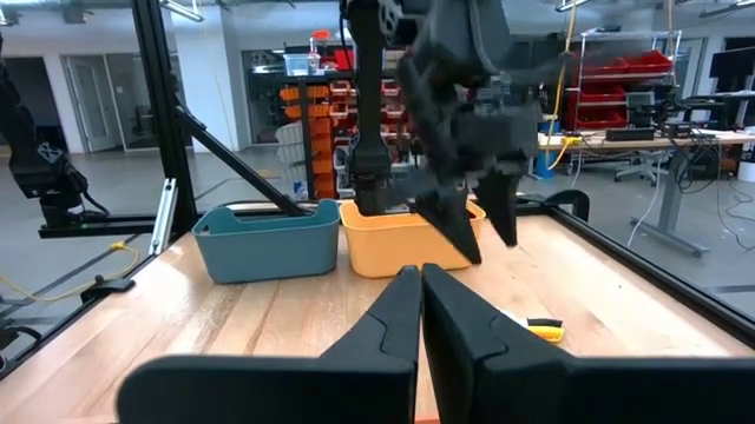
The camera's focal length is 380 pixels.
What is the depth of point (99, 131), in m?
5.059
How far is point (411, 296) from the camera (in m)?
0.083
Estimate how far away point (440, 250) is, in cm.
55.0
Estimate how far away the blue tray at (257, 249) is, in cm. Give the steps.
True size ≈ 18.4 cm
Edge pixels: (199, 247), (337, 237)
Apparent size = √((337 − 199)² + (247 − 237)²) = 138 px
Distance = focal length × true size / apparent size = 380 × 18.4 / 138 = 50.7 cm
